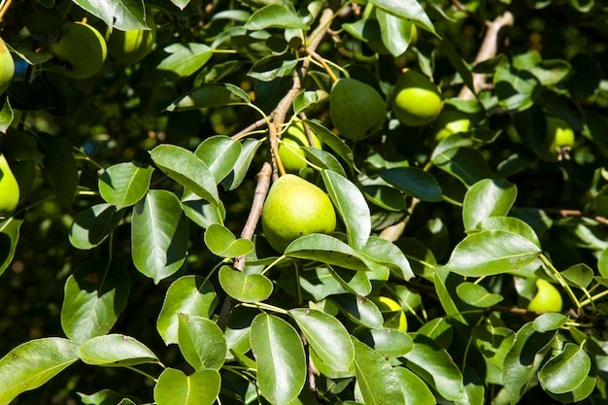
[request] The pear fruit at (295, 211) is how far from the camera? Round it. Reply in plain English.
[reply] From where the picture was taken, the pear fruit at (295, 211) is about 71 cm away.
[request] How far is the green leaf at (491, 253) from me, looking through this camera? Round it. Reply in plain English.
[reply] Looking through the camera, the green leaf at (491, 253) is about 77 cm away.
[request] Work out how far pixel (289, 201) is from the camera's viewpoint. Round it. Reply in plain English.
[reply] Pixel (289, 201) lies at roughly 71 cm from the camera.
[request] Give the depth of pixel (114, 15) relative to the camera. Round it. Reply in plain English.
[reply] The distance between the camera and pixel (114, 15) comes out to 71 cm.
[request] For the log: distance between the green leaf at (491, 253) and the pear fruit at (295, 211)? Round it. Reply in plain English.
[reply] Straight-line distance, the green leaf at (491, 253) to the pear fruit at (295, 211): 17 cm.
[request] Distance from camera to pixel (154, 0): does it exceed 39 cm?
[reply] Yes.
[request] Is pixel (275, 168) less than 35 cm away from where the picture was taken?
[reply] No.
